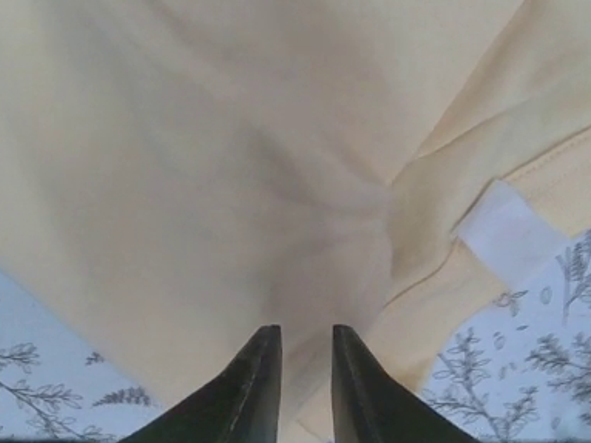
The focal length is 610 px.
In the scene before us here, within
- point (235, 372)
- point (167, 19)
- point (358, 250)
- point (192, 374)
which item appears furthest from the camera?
point (192, 374)

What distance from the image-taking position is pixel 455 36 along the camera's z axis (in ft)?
0.55

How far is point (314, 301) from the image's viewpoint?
0.19m

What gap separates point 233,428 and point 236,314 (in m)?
0.11

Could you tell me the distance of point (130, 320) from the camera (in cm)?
19.5

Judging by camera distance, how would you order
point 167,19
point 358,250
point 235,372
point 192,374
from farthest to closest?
1. point 192,374
2. point 358,250
3. point 167,19
4. point 235,372

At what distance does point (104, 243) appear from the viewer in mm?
184

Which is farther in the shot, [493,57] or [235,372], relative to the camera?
[493,57]

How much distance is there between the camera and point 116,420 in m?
0.21

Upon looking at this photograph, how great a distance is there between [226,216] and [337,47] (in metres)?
0.06

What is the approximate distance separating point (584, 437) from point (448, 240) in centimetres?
12.0

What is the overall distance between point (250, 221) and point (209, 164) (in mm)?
21

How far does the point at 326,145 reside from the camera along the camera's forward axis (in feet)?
0.57

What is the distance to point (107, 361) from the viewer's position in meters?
0.20

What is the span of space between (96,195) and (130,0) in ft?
0.18

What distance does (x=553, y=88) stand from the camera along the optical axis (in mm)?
177

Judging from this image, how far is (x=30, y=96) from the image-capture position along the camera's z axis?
16.6cm

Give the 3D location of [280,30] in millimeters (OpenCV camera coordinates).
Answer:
(-4, -51, 165)

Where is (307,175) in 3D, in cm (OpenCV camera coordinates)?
(0.4, -1.3, 17.3)

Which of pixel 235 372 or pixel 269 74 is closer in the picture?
pixel 235 372

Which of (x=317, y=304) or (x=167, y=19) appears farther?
(x=317, y=304)

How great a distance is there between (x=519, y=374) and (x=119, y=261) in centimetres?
15.1

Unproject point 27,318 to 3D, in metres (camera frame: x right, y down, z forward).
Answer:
(-0.087, 0.032, 0.196)
